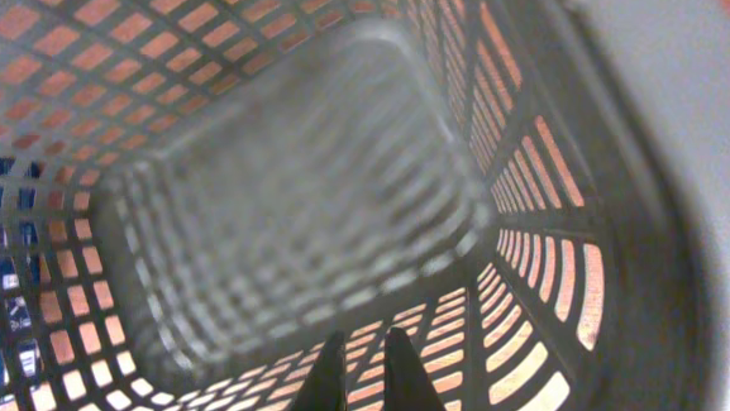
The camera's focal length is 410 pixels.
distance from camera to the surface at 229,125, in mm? 380
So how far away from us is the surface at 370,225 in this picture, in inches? 13.4
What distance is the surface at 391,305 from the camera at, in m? 0.333
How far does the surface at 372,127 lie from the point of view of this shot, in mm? 342
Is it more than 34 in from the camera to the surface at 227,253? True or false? false
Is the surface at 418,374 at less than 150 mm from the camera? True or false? true
